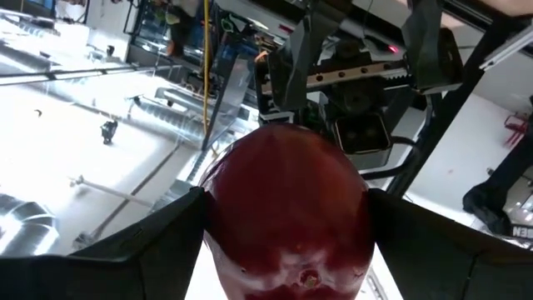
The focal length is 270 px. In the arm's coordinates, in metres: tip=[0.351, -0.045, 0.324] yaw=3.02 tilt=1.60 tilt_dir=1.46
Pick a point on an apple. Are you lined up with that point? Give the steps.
Apple: pixel (287, 209)
Where the gripper would land if it went straight down: (311, 158)
Offset right in the picture ≈ -0.005 m
Offset up in the picture ≈ 0.018 m, after correcting for the viewing angle (in raw pixels, the point is below the landing spot)
Picture right, in the arm's axes = (cos(yaw), sin(yaw)) = (cos(3.02), sin(3.02)) = (-0.993, 0.121)
Picture up, in the arm's axes = (-sin(yaw), cos(yaw)) = (-0.121, -0.993)
Move = offset right × picture right + offset up × picture up = -0.005 × (-0.993, 0.121) + 0.018 × (-0.121, -0.993) = (0.003, -0.018) m
Goal = tip + move = (0.351, -0.045) + (0.003, -0.018) = (0.354, -0.063) m
Length of the move = √(0.003² + (-0.018)²) = 0.018 m
Lined up (within 0.02 m)? 0.018 < 0.02, so yes
